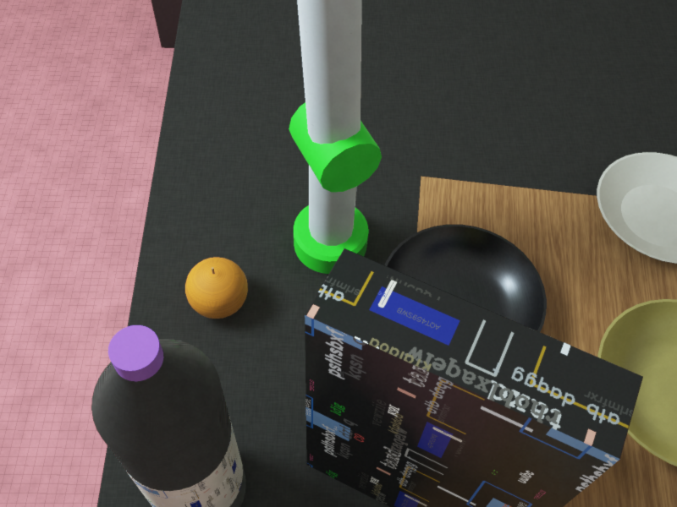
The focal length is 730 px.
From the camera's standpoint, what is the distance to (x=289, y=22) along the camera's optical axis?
105.8 centimetres

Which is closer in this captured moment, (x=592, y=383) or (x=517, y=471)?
(x=592, y=383)

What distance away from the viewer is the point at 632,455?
2.391ft

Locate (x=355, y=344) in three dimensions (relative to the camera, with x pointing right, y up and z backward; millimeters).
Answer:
(11, -56, -447)

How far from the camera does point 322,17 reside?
54.2 centimetres

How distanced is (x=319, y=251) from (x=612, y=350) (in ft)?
1.070

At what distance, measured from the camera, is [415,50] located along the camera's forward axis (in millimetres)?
1035

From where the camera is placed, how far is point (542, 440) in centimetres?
43.3

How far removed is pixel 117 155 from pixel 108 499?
1.230m

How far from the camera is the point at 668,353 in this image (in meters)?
0.784

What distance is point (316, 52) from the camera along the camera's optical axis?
57.4cm

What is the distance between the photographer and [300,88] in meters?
0.988

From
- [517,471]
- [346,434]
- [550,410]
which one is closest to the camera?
[550,410]

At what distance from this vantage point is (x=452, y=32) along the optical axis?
1058 mm

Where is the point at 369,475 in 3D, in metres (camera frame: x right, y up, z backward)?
(0.027, -0.196, -0.645)

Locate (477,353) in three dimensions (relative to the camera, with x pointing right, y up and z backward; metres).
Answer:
(0.083, -0.060, -0.437)

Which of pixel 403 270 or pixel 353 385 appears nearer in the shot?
pixel 353 385

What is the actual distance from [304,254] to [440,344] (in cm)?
39.2

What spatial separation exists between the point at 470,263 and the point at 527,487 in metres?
0.367

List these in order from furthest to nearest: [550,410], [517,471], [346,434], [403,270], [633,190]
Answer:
[633,190], [403,270], [346,434], [517,471], [550,410]

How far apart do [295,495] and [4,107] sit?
1.529 meters

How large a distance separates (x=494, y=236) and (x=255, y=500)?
38.2 centimetres
